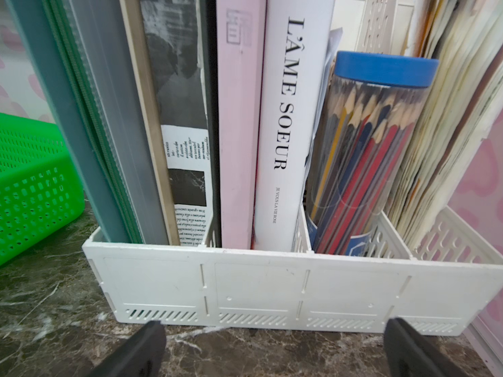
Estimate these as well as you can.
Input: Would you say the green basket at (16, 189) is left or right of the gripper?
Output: Left.
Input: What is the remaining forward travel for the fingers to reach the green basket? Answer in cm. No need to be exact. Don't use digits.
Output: Fourteen centimetres.
